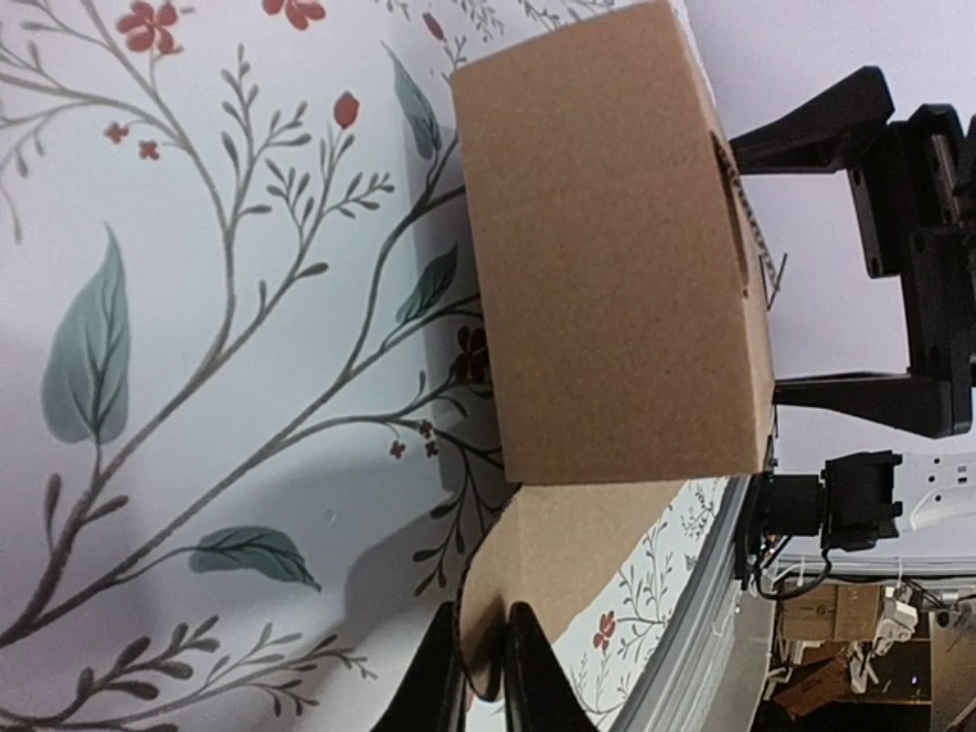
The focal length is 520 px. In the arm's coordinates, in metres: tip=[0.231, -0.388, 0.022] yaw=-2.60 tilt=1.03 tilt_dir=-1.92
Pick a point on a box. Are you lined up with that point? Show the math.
Box: pixel (621, 275)
Going straight down, the gripper lands at: (485, 626)
Error right in the picture ≈ 0.005 m
Error up in the picture ≈ 0.066 m
Picture right, in the arm's axes = (cos(yaw), sin(yaw)) = (cos(-2.60), sin(-2.60)) = (-0.857, -0.516)
Picture up, in the arm's axes = (-sin(yaw), cos(yaw)) = (0.516, -0.857)
Move = error right · picture right + error up · picture up = 0.005 · (-0.857, -0.516) + 0.066 · (0.516, -0.857) = (0.030, -0.059) m
Target = tip + move = (0.231, -0.388) + (0.030, -0.059) = (0.261, -0.447) m
Length of the move = √(0.030² + (-0.059)²) = 0.066 m
Lined up (within 0.02 m)? 0.066 ≥ 0.02, so no
